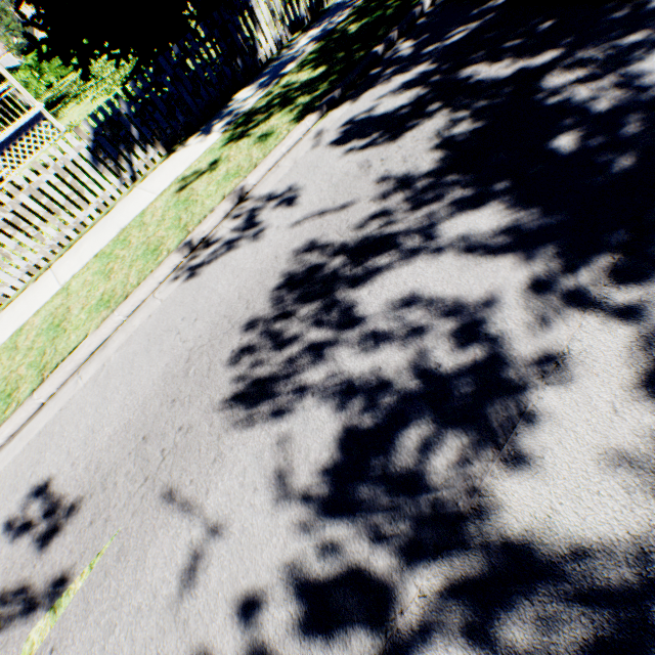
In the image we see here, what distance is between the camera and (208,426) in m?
2.91

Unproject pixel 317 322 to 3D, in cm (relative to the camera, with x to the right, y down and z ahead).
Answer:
(-9, -4, 304)

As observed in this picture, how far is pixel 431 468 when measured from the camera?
6.73 feet

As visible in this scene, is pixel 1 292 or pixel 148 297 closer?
pixel 148 297

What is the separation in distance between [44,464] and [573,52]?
24.0 ft

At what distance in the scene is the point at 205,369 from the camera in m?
3.30

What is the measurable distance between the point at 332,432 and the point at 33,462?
3.55m

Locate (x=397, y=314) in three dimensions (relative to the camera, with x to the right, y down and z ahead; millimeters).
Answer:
(587, -107, 2744)

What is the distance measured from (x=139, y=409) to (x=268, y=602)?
2242 mm

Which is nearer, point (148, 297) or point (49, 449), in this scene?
point (49, 449)

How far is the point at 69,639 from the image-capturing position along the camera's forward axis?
2.40 metres

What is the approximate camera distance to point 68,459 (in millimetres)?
3414

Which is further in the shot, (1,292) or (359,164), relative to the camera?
(1,292)

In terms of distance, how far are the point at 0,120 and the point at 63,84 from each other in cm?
1422

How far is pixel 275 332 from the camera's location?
319cm

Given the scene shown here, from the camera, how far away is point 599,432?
5.98 ft

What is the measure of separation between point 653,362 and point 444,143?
2945 millimetres

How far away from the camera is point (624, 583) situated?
150 cm

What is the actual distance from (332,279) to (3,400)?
4646mm

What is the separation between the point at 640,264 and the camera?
2201 mm

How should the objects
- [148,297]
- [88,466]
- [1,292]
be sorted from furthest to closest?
[1,292]
[148,297]
[88,466]

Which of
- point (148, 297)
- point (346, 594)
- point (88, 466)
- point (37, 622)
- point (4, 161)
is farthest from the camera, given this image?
point (4, 161)

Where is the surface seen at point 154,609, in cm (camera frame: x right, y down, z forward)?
(-120, 195, 227)
